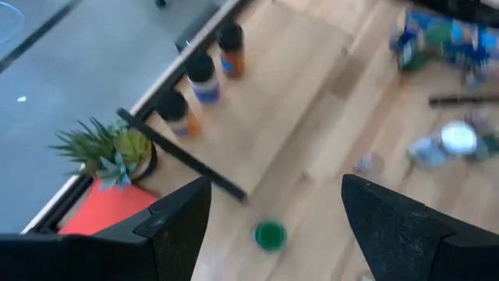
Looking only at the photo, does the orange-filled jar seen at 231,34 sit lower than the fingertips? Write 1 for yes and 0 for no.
0
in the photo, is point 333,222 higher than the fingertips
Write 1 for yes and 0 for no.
0
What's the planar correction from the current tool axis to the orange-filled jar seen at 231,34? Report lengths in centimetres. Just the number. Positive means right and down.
(-4.3, -8.0)
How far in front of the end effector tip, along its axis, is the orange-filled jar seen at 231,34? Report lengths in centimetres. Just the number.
33.5
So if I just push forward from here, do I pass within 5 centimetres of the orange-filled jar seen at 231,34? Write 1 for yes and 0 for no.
0
